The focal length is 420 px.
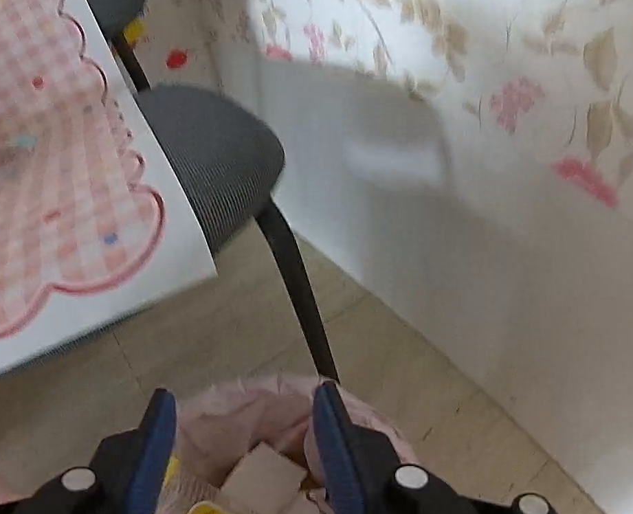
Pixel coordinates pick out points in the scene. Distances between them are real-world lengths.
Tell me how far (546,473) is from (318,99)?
0.676 m

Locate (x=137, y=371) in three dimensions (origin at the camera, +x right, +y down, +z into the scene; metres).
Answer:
(-0.326, 0.210, 0.709)

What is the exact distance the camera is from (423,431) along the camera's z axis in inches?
23.88

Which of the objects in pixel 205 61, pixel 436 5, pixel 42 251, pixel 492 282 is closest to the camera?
pixel 42 251

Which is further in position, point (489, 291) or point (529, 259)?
point (489, 291)

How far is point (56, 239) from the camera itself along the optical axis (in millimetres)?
254

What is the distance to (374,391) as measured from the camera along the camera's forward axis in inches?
26.11

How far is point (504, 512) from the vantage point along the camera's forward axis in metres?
0.071

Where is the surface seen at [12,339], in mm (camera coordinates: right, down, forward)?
(-186, 48, 209)

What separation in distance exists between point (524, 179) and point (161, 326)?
681 millimetres

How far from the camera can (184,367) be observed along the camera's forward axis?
0.713 m

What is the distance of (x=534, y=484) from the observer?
0.522 meters

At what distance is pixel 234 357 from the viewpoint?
725 mm

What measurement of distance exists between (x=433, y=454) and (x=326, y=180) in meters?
0.482

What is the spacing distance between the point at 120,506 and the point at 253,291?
0.774 metres

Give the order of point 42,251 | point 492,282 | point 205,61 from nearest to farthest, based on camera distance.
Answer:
point 42,251 < point 492,282 < point 205,61

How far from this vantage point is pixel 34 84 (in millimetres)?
424

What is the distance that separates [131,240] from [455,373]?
1.933ft

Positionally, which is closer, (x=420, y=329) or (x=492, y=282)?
(x=492, y=282)

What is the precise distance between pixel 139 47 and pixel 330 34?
42.1cm

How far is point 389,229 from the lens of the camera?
655 mm

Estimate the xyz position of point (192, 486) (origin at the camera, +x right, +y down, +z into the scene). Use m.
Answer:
(-0.119, 0.230, 0.367)

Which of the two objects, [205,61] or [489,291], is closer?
[489,291]
